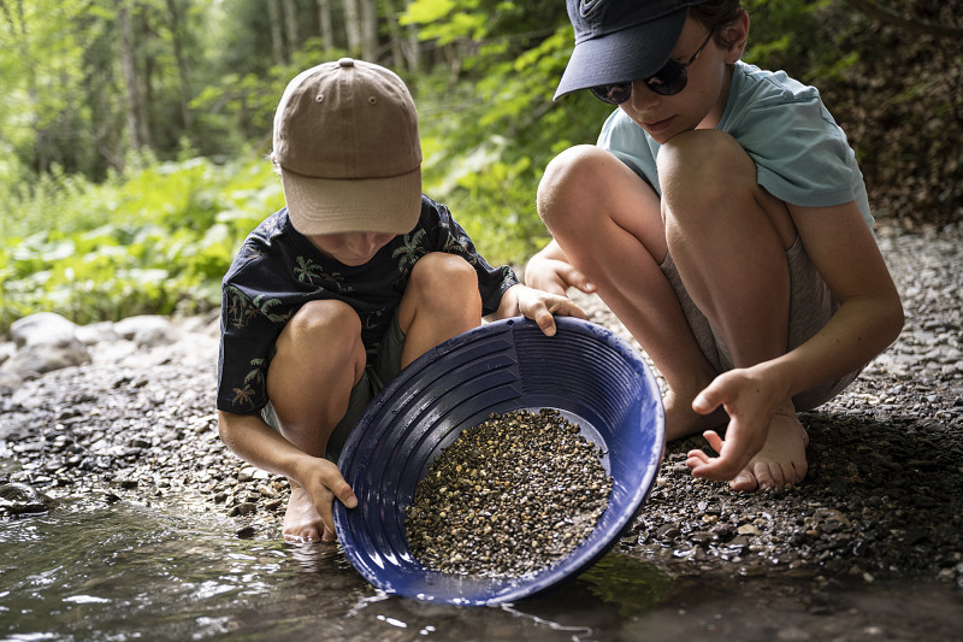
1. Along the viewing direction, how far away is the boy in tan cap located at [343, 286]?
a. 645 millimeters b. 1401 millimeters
b.
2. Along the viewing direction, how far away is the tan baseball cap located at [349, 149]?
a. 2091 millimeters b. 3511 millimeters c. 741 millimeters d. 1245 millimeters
d.
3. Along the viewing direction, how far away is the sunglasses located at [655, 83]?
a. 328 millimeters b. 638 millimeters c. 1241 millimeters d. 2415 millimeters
c.
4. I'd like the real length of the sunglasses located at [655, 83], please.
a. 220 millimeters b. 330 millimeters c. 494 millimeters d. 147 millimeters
d.
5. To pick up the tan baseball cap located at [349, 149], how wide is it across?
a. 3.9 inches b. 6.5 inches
b.
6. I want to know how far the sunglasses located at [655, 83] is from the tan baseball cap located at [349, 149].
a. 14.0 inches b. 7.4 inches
a.
